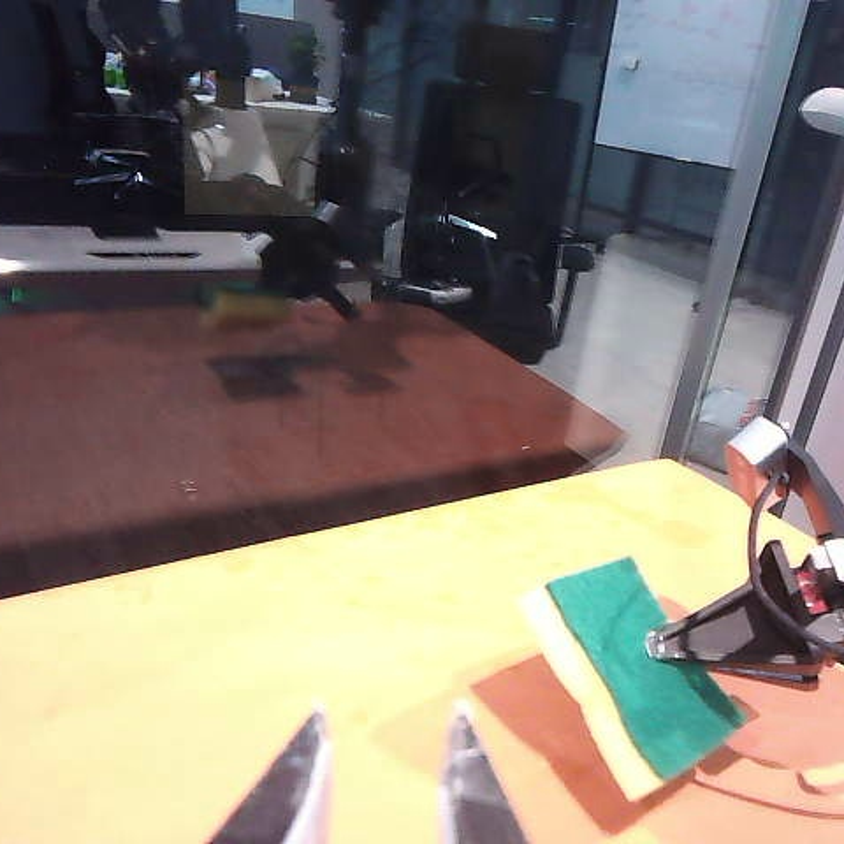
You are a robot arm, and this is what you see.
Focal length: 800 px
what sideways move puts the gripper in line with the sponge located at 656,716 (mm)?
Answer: 98 mm to the right.
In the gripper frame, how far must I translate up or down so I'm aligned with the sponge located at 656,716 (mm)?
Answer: 229 mm down.
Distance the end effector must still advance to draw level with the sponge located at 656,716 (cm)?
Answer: Approximately 20.4 cm.
